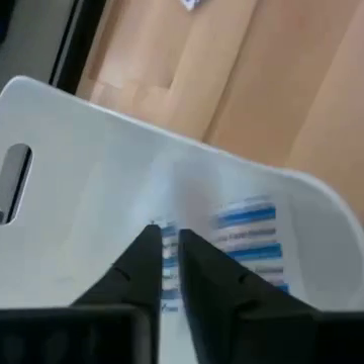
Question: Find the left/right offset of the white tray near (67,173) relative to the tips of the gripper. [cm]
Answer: 6.1 cm to the left to line up with the white tray near (67,173).

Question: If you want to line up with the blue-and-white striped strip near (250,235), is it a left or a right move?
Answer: Right, judging by the image.

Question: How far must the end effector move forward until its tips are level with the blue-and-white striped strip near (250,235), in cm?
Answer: Still 4.9 cm.

